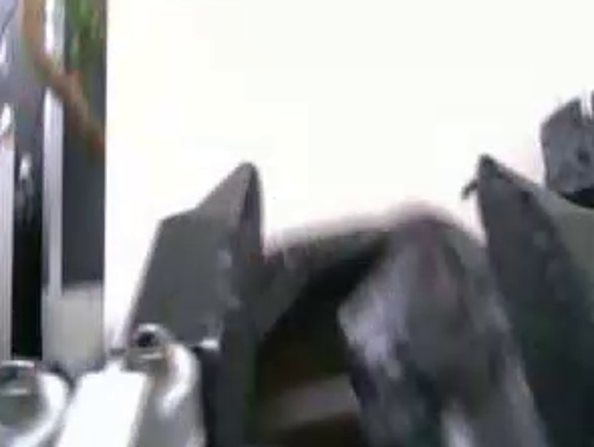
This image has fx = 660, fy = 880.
the spot at <135, 254> distance from viewpoint (cm) = 79.7
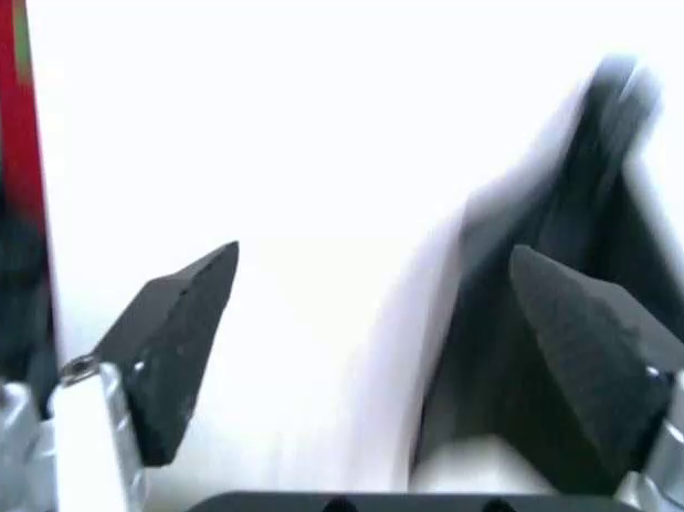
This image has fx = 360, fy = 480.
the spot at <315, 295> distance from viewpoint (cm) = 44.7
